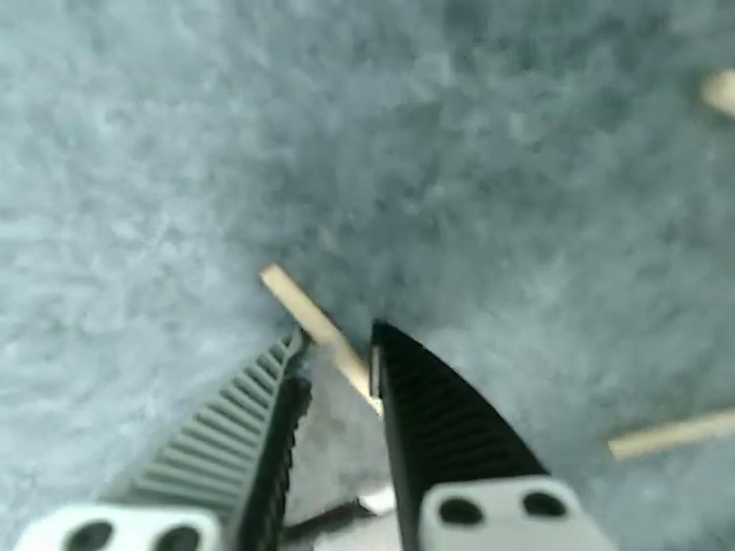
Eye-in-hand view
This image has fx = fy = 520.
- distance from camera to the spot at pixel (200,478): 8 cm
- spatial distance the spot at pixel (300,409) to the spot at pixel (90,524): 5 cm
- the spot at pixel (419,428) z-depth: 9 cm
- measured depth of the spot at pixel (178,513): 7 cm
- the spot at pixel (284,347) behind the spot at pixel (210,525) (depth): 5 cm
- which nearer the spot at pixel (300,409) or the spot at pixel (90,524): the spot at pixel (90,524)
